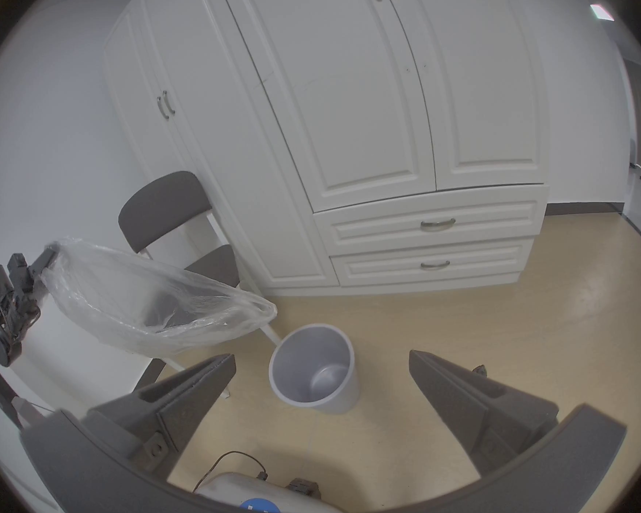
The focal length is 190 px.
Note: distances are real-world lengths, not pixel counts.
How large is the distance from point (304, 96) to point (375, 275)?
66.3 centimetres

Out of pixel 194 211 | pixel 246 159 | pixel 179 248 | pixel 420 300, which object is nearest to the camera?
pixel 246 159

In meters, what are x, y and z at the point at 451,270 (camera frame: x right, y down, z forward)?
(0.501, 0.051, 0.640)

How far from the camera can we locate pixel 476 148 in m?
0.382

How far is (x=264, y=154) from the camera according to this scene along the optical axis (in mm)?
551

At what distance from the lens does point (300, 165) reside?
0.551 m

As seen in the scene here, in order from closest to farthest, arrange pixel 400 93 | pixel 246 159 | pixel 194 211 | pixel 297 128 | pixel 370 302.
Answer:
pixel 400 93 → pixel 297 128 → pixel 246 159 → pixel 194 211 → pixel 370 302

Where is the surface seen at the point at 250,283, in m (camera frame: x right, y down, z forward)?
(-0.344, 0.133, 0.900)

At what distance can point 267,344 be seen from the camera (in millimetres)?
796

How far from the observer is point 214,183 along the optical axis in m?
0.662

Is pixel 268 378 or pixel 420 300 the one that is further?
pixel 420 300

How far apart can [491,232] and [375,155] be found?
0.449 metres

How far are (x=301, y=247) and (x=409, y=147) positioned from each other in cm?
51.7

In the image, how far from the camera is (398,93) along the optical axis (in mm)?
364

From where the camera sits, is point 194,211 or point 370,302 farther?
point 370,302

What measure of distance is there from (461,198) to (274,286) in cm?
89.8

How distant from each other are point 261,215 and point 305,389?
64.7 cm

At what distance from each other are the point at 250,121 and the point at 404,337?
893 millimetres

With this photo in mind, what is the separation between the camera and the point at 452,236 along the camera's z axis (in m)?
0.541

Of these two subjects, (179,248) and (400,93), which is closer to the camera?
(400,93)

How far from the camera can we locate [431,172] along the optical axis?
46.5 cm

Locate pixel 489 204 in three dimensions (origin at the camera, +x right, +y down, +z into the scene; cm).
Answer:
(50.8, -15.8, 44.6)

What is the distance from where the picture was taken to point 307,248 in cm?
75.9
